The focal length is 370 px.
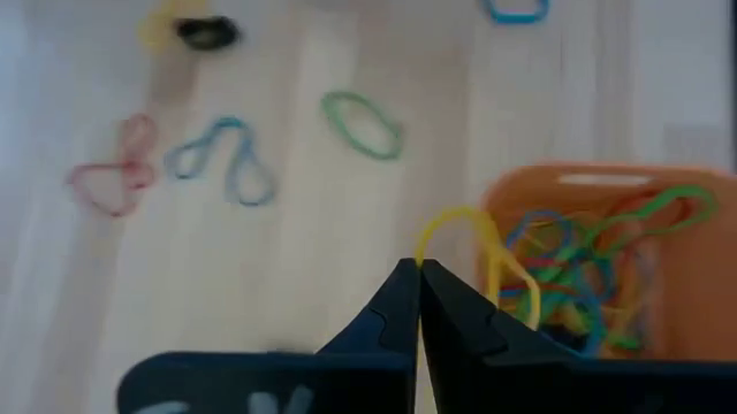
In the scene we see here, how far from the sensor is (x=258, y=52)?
0.32 meters

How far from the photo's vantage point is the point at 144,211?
0.31m

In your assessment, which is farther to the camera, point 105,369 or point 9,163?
point 9,163

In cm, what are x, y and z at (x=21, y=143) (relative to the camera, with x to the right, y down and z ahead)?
(-32.2, -6.2, 34.0)

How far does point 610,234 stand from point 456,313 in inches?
9.23

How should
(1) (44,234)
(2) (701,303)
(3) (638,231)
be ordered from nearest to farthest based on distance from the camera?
(2) (701,303)
(3) (638,231)
(1) (44,234)

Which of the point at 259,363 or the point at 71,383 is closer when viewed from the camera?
the point at 259,363

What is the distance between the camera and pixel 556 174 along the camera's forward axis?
0.682 feet

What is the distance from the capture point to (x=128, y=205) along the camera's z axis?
1.037 ft

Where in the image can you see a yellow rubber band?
(492, 244)

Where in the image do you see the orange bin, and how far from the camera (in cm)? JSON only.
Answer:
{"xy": [678, 322], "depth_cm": 23.2}

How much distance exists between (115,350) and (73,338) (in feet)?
0.13

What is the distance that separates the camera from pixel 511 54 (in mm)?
296

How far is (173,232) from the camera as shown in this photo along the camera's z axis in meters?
0.31

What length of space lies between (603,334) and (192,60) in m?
0.39

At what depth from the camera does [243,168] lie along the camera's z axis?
0.31 meters

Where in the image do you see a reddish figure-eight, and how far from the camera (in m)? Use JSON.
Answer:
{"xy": [109, 174], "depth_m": 0.323}

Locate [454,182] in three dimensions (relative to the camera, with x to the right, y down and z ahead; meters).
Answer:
(0.063, -0.022, 0.285)

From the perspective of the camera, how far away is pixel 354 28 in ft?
1.04

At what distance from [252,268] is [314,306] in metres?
0.06
